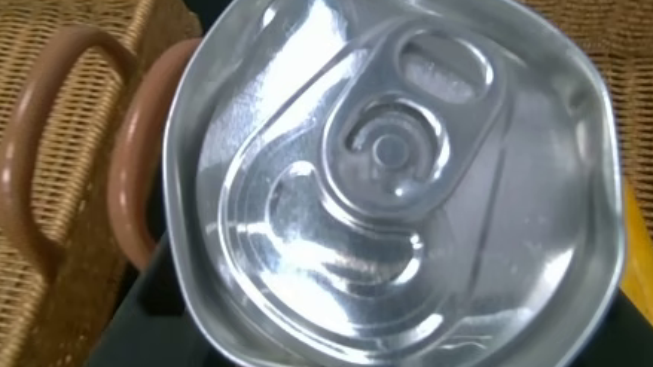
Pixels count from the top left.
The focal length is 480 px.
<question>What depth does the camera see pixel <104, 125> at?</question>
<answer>From the viewpoint of this photo, pixel <104, 125> is 246 mm away.</answer>
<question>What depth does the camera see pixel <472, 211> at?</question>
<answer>From the viewpoint of this photo, pixel <472, 211> is 83 mm away.</answer>
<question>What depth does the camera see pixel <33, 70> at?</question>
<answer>From the viewpoint of this photo, pixel <33, 70> is 186 mm away.</answer>
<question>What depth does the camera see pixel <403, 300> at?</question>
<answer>From the viewpoint of this photo, pixel <403, 300> is 81 mm away.</answer>
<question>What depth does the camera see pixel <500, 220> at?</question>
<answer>From the viewpoint of this photo, pixel <500, 220> is 83 mm away.</answer>
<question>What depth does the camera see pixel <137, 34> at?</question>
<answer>From the viewpoint of this photo, pixel <137, 34> is 259 mm away.</answer>
